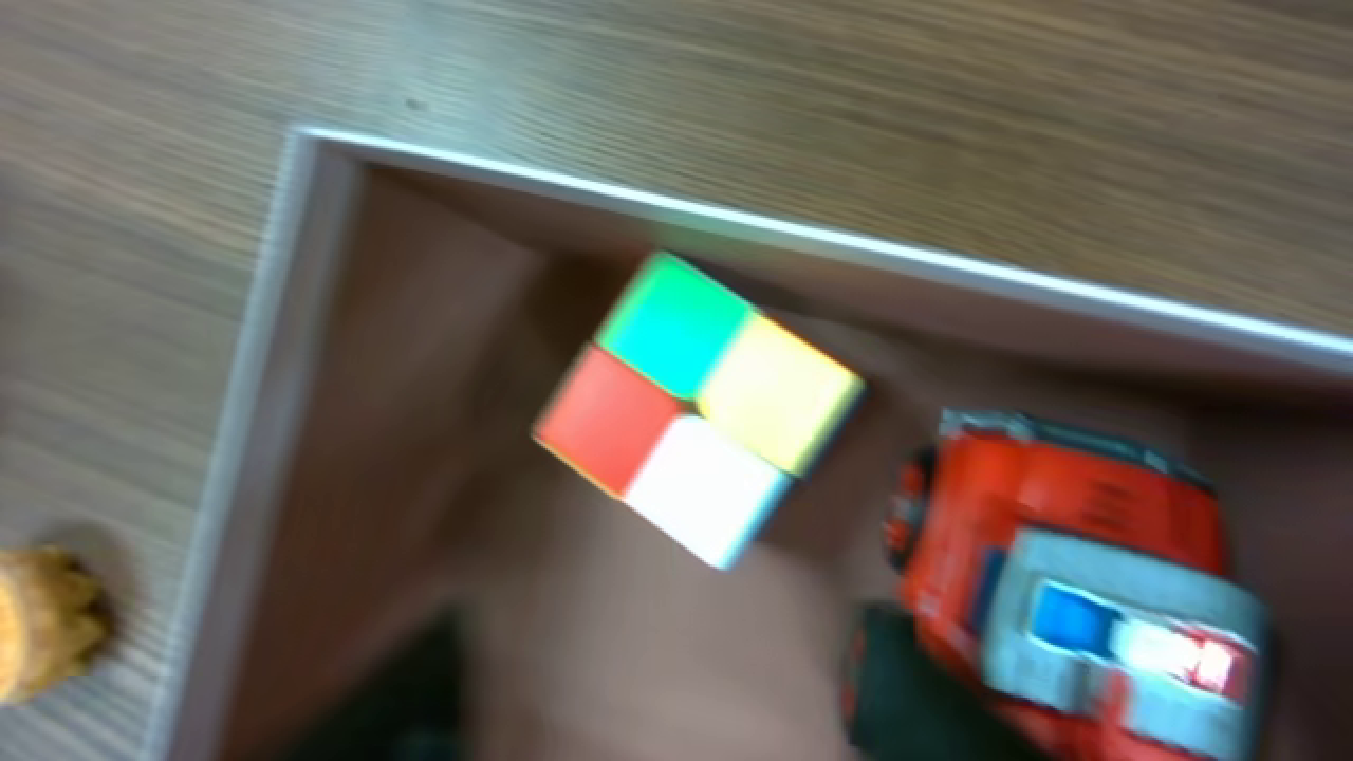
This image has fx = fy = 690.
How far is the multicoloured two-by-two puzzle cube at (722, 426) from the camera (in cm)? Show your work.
Real span: about 5.1 cm
Edge pixels: (597, 338), (794, 477)
Span in pixels = sqrt((794 - 597)^2 + (477 - 338)^2) = 241 px
Distance from the camera = focal length * real span / span in pixels = 690 * 5.1 / 241 = 14.6 cm
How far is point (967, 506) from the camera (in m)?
0.133
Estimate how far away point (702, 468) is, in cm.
14.5
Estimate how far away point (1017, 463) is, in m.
0.131
